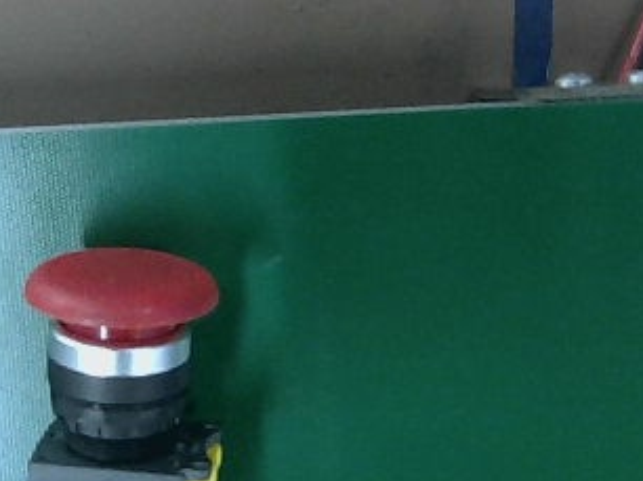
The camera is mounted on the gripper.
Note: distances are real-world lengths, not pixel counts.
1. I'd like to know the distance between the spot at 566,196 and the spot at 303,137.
56 millimeters
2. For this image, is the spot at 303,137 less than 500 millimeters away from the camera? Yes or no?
Yes
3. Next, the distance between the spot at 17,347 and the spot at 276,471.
65 millimeters
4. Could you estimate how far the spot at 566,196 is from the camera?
208 millimeters
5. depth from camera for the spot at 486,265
211 millimeters
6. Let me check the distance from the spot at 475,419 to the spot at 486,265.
34 millimeters
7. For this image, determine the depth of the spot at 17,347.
214 millimeters
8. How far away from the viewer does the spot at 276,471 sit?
219 millimeters
